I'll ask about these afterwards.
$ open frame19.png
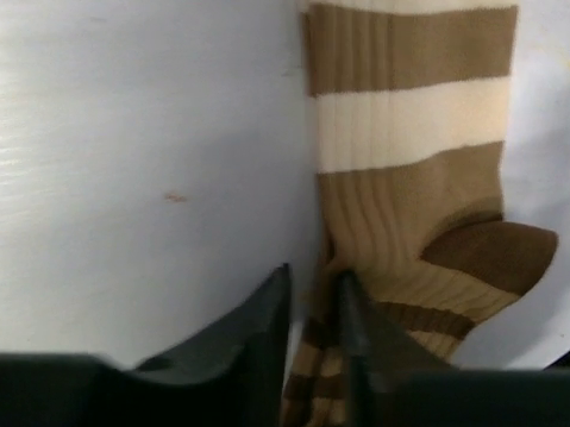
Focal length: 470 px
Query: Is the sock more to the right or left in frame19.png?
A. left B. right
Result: B.
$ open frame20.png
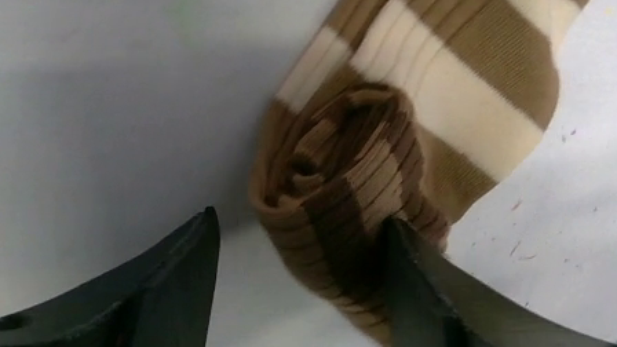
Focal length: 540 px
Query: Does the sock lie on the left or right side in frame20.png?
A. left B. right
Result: B.
